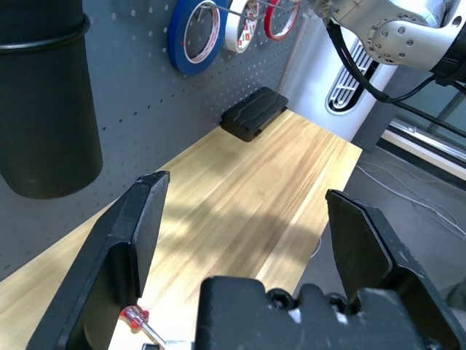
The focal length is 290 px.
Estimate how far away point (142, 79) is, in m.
0.339
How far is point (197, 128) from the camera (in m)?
0.529
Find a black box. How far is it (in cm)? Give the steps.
Position in the image: (254, 112)
Edge pixels: (242, 100), (266, 126)
Size in the image = sqrt((266 - 242)**2 + (126 - 100)**2) = 35 px
True size ~ 8.2 cm
Distance from the camera = focal length * true size / size in the image = 290 * 8.2 / 35 = 67.9 cm
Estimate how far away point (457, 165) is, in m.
1.764
